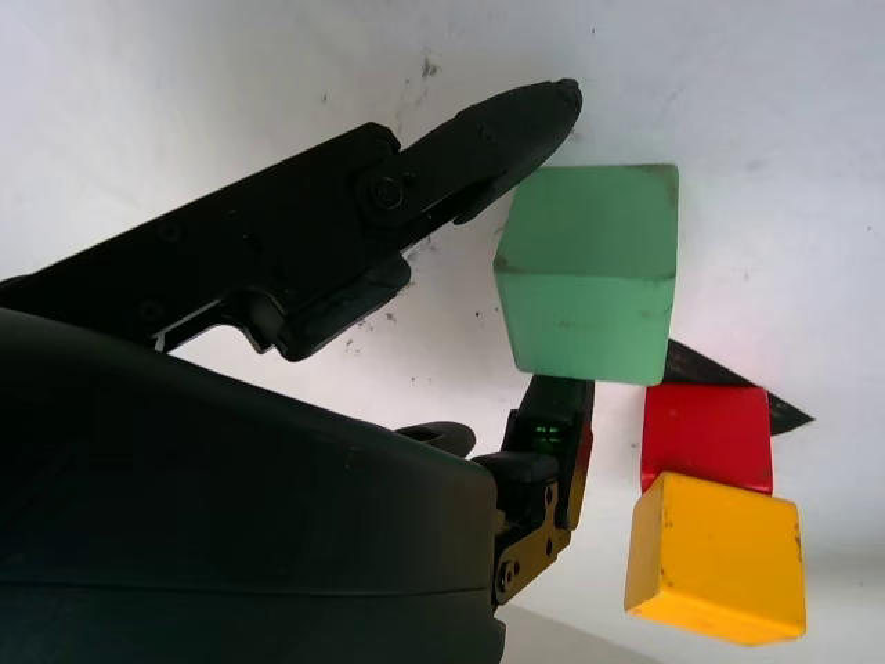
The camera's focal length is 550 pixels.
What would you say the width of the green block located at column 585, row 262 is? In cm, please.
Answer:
Somewhere near 4.6 centimeters.
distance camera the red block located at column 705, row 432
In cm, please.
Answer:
Around 22.4 centimeters.
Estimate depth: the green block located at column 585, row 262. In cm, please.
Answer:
Its depth is about 14.3 centimeters.
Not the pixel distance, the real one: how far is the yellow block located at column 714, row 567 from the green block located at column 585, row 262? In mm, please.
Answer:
I get 123 millimeters.
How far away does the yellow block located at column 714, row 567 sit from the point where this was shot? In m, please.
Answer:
Somewhere near 0.187 meters.
